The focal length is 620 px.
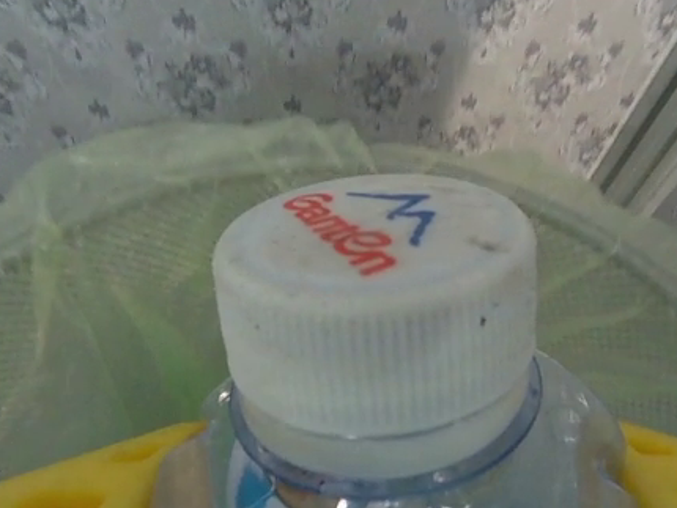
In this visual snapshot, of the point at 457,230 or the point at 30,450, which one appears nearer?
the point at 457,230

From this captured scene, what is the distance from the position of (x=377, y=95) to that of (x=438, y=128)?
57mm

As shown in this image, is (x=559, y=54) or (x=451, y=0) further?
(x=559, y=54)

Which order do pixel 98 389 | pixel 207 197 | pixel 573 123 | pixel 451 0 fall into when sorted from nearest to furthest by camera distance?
pixel 207 197 < pixel 98 389 < pixel 451 0 < pixel 573 123

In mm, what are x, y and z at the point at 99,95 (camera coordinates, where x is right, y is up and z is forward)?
(-139, 94, 366)

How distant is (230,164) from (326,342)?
12.8 centimetres

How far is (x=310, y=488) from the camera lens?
7.2 centimetres

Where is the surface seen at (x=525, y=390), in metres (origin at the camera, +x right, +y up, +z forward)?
(0.024, -0.018, 0.079)

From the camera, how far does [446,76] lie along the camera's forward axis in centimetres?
37.6

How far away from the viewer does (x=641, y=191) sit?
44.9 centimetres

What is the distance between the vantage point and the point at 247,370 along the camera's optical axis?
7.3 centimetres

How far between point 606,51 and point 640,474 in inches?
14.17

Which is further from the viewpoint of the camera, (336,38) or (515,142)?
(515,142)

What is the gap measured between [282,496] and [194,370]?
0.18 metres

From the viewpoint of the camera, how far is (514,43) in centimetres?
35.7

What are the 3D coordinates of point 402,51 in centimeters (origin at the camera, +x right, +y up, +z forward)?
(3.8, 12.0, 35.6)

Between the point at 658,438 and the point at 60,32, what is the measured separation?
341mm

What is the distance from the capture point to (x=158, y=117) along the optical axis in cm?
38.5

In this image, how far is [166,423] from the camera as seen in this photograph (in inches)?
10.01

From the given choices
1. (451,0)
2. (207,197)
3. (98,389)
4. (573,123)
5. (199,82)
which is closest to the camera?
(207,197)

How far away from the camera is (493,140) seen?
433 millimetres

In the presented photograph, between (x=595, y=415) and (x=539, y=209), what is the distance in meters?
0.11

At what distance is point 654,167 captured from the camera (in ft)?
1.40
